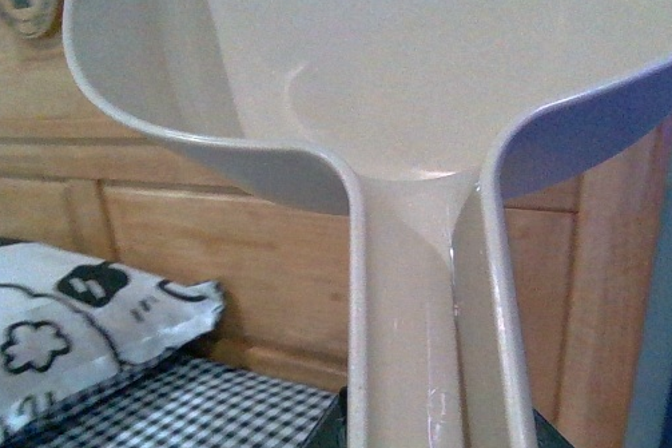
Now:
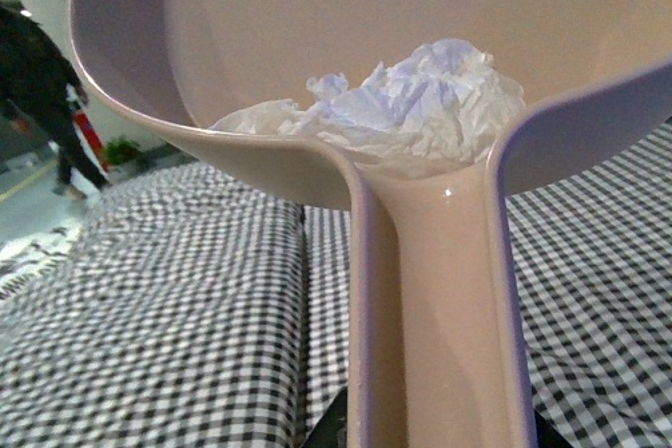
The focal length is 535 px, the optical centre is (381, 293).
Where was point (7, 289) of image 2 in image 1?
out of view
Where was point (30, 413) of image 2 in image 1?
out of view
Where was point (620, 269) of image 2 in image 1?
hidden
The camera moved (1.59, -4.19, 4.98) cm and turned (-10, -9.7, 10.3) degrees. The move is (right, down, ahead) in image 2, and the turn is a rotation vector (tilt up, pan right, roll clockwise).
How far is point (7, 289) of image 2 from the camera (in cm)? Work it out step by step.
In image 1: out of view, so can't triangulate
Estimated depth ~ 104.5 cm
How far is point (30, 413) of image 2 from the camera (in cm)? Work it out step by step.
In image 1: out of view, so can't triangulate
Estimated depth ~ 55.9 cm
